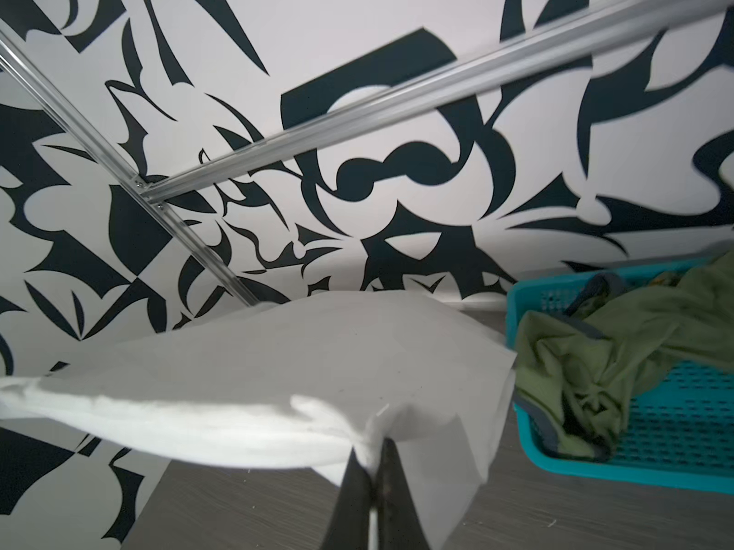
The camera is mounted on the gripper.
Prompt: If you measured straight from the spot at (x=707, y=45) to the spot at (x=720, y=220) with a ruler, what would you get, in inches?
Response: 8.8 inches.

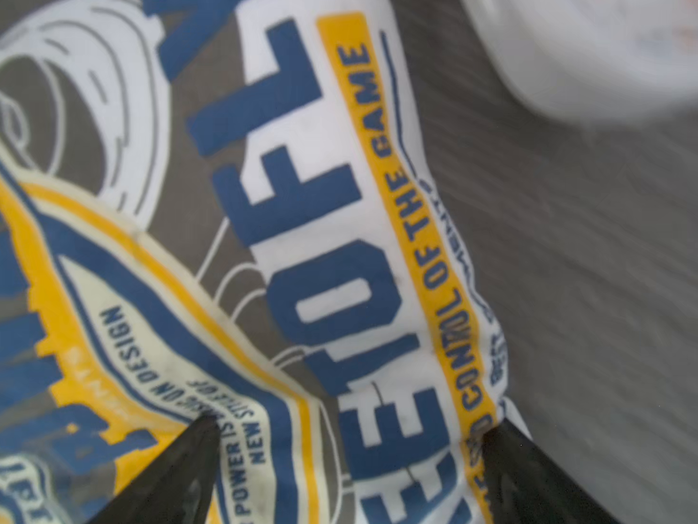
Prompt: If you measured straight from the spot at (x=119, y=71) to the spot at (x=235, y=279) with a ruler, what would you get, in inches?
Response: 1.8 inches.

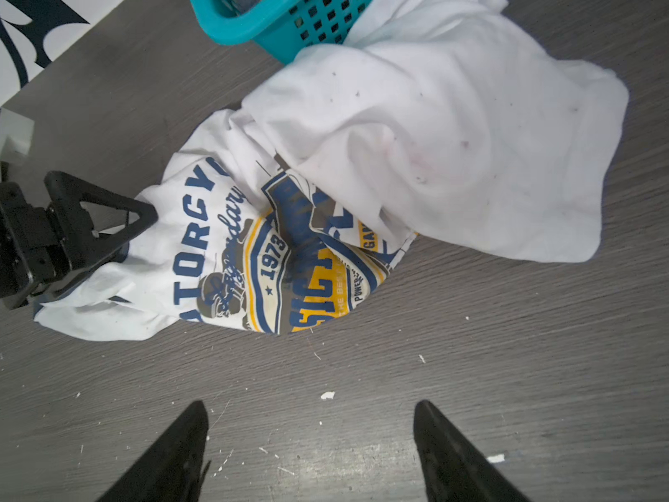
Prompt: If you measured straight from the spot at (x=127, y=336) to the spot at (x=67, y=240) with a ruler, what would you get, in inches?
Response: 6.3 inches.

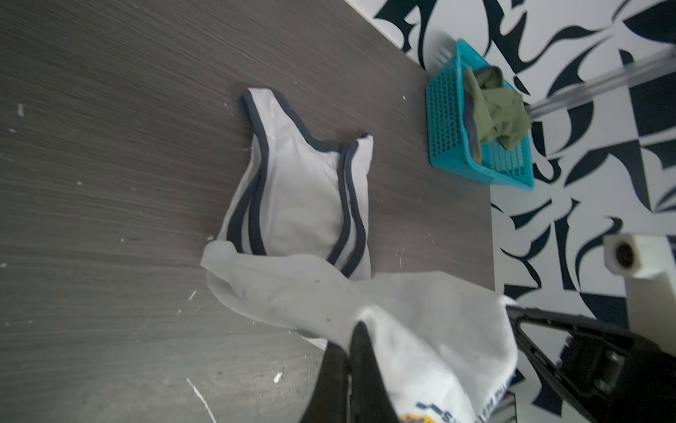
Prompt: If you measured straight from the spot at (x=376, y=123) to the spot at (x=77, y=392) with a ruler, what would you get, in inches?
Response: 19.0 inches.

